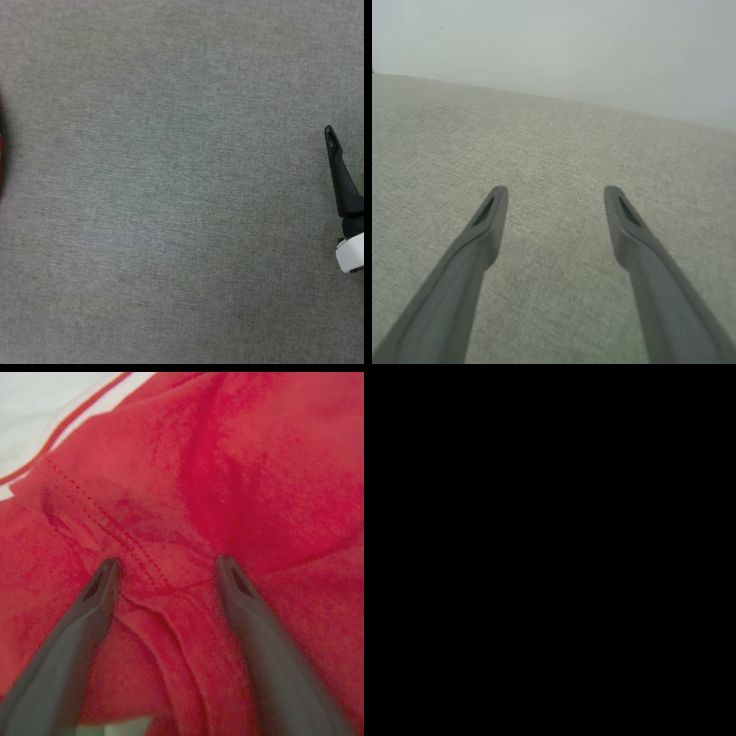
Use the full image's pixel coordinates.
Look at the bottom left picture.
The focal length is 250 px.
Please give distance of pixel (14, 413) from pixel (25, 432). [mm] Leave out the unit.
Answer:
15
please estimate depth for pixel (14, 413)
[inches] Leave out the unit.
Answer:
4.9
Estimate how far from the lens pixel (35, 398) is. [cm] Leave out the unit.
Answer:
12.5
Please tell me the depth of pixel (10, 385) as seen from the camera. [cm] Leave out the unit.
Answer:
12.7
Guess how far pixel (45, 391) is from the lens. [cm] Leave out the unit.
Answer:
12.5
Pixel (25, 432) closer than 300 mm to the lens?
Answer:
yes
